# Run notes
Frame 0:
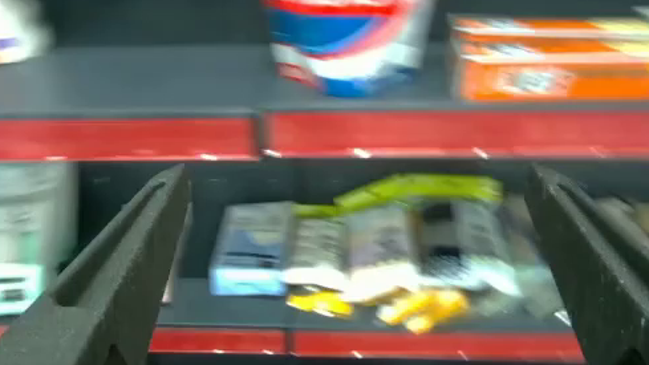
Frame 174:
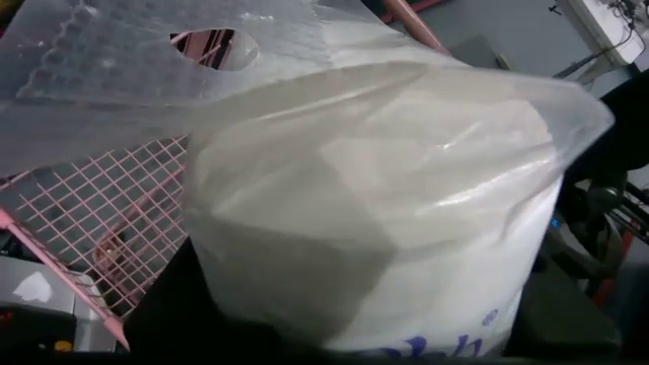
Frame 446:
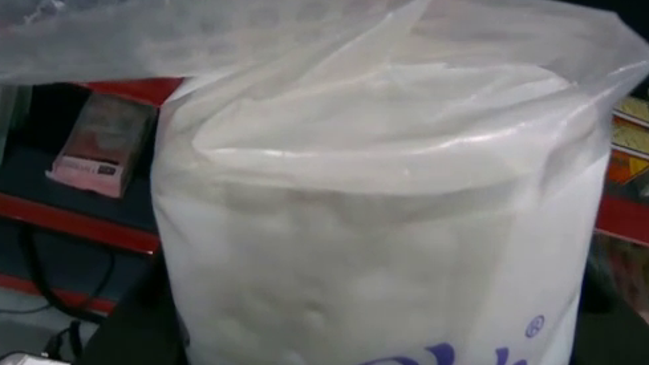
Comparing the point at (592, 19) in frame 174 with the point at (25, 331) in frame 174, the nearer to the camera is the point at (25, 331) in frame 174.
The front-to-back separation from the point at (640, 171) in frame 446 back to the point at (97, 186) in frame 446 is 35.4 cm.
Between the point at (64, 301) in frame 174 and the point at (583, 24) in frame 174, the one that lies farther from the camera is the point at (583, 24) in frame 174.
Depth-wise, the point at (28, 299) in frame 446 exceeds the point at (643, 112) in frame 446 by 64.4 cm.
